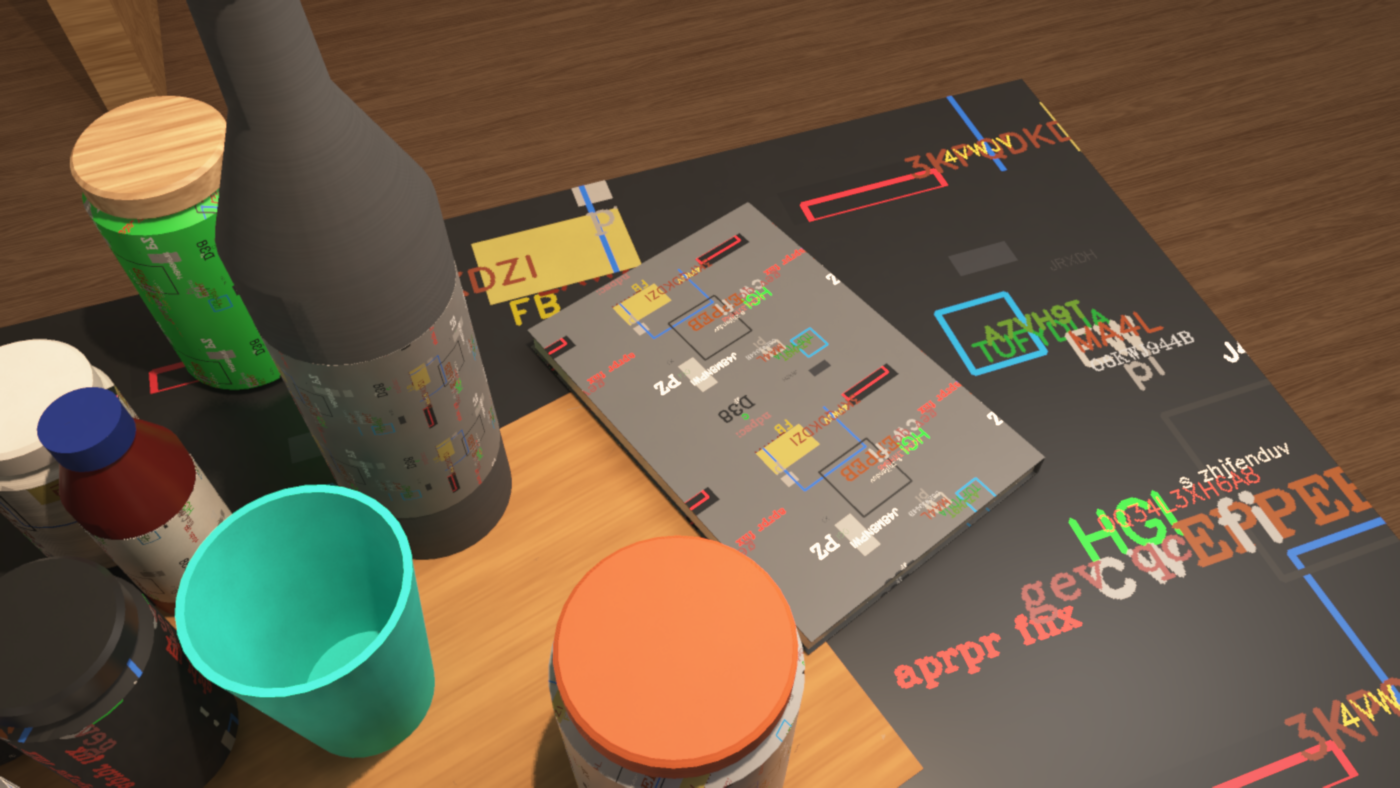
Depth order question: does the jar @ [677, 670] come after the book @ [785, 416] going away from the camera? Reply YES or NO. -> NO
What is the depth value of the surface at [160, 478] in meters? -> 0.428 metres
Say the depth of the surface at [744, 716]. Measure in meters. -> 0.349 metres
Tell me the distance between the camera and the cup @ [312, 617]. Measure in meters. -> 0.461 metres
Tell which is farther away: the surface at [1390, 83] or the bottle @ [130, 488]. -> the surface at [1390, 83]
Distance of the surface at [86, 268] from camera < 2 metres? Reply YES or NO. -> YES
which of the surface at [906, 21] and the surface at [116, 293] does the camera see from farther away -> the surface at [906, 21]
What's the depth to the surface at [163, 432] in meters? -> 0.440 metres
